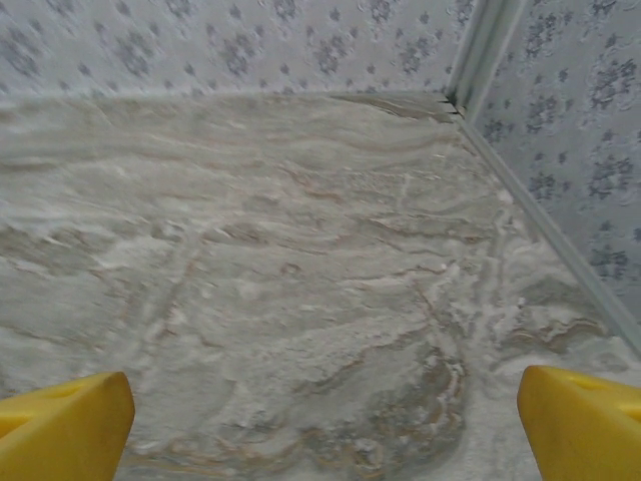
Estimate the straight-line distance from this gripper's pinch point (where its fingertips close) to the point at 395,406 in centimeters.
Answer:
16.5

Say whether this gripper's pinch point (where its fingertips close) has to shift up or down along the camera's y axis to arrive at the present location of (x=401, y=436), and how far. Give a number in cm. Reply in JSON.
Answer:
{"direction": "down", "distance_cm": 7.9}

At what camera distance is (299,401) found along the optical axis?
0.771 ft

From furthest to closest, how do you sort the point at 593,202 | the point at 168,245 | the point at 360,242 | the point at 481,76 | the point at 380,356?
the point at 481,76 → the point at 593,202 → the point at 360,242 → the point at 168,245 → the point at 380,356

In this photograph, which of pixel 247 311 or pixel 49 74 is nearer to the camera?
pixel 247 311

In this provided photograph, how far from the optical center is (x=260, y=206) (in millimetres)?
344

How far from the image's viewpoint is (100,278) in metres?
0.28

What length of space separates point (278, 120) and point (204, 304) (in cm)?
24.7

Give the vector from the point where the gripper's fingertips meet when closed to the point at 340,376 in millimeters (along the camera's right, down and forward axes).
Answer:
(10, 51, 155)

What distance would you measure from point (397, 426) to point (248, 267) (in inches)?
5.94

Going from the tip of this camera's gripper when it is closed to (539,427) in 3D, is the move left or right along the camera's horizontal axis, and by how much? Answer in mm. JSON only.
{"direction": "right", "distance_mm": 48}

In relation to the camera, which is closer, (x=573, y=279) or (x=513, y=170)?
(x=573, y=279)

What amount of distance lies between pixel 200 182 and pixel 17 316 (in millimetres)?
171

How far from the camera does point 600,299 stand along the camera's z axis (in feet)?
1.02

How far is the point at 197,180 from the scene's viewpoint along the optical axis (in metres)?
0.36

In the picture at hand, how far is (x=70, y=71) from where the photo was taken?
443 millimetres

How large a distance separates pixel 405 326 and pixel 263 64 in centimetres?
37.4

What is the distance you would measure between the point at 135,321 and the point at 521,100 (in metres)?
0.48

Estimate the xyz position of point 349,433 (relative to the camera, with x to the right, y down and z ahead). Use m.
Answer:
(0.016, 0.111, 0.225)

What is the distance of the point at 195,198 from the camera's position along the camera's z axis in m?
0.34

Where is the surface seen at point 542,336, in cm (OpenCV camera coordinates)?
(16.0, 6.9, 28.2)

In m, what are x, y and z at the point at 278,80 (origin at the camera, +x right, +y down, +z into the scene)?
(-0.056, -0.207, 0.505)

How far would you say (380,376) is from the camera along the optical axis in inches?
9.87

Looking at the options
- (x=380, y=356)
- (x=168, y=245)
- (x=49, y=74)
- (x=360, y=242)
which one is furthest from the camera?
(x=49, y=74)

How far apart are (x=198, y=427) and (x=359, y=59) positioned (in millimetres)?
464

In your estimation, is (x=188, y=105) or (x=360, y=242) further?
(x=188, y=105)

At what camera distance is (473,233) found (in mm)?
348
